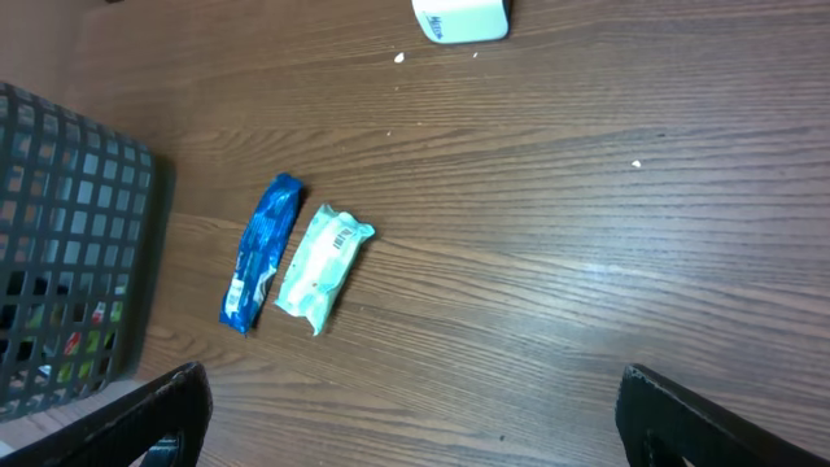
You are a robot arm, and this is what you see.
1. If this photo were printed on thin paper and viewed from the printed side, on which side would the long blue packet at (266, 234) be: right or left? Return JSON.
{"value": "left"}
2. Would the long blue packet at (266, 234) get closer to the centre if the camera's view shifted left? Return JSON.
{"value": "yes"}
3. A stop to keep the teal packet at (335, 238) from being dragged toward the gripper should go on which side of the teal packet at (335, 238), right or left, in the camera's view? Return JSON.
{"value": "right"}
